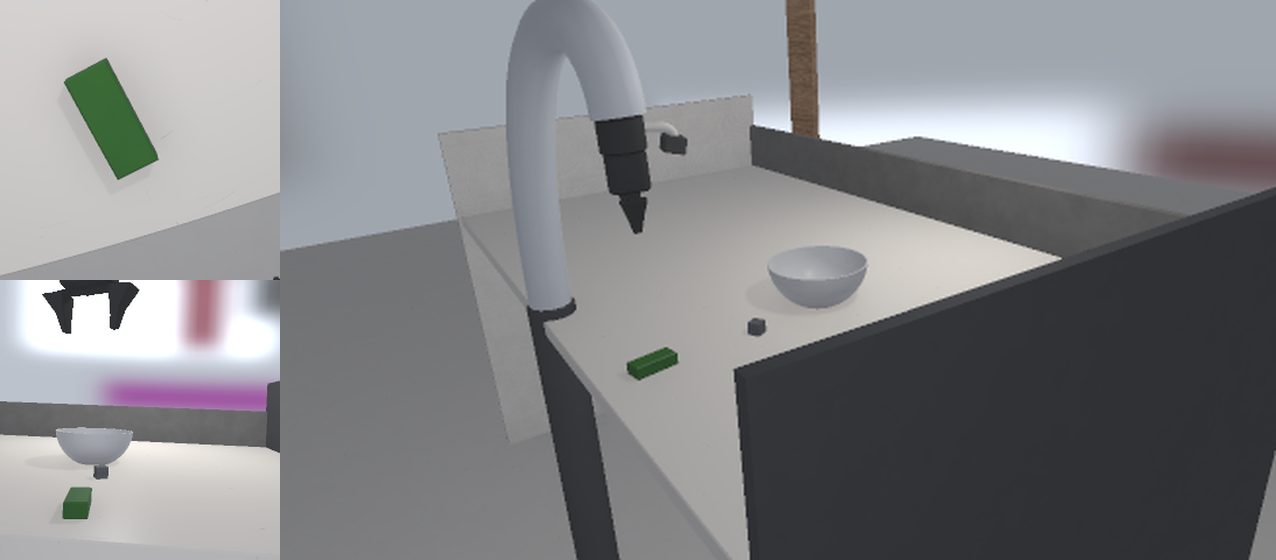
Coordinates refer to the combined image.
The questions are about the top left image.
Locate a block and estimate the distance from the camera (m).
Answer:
[111, 119], 0.319 m

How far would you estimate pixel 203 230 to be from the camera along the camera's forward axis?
1.219 metres

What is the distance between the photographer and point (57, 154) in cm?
34.6

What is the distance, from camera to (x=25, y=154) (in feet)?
1.132

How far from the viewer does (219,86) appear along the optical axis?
13.36 inches
